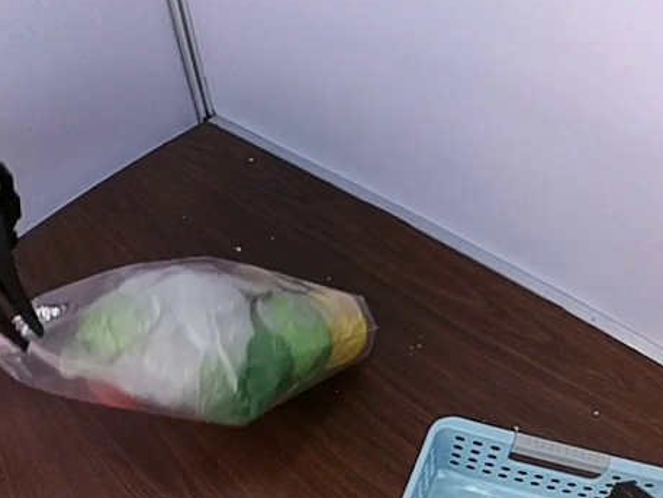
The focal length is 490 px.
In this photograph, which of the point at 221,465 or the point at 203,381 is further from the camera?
the point at 221,465

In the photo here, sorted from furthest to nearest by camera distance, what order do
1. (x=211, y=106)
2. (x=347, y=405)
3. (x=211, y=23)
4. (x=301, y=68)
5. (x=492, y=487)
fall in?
(x=211, y=106), (x=211, y=23), (x=301, y=68), (x=347, y=405), (x=492, y=487)

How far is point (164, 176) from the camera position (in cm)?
80.8

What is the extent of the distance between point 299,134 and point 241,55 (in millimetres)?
174

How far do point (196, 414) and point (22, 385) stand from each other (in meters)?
0.373

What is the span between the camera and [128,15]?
2.521 feet

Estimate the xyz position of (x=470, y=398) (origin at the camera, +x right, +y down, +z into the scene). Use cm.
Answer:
(13.5, 14.8, 45.6)

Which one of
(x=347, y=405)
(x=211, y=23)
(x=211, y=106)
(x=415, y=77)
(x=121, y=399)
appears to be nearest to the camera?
(x=121, y=399)

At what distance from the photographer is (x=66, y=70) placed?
731mm

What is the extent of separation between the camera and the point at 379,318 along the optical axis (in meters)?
0.541

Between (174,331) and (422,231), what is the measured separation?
0.406 meters

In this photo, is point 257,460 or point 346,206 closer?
point 257,460

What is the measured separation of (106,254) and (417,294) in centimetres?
44.8

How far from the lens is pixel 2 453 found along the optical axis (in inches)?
17.84

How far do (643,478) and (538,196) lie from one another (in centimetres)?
31.4

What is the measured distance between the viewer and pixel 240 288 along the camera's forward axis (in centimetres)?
33.8

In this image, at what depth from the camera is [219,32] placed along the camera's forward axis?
2.596 feet

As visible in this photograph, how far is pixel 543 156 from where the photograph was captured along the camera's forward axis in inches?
18.44

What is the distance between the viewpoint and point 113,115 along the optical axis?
2.750 feet

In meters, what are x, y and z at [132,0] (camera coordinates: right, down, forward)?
(-0.365, -0.440, 0.761)

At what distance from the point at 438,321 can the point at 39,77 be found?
736 mm

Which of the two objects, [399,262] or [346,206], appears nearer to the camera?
[399,262]

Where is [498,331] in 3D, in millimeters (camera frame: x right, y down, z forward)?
(180, 90, 508)
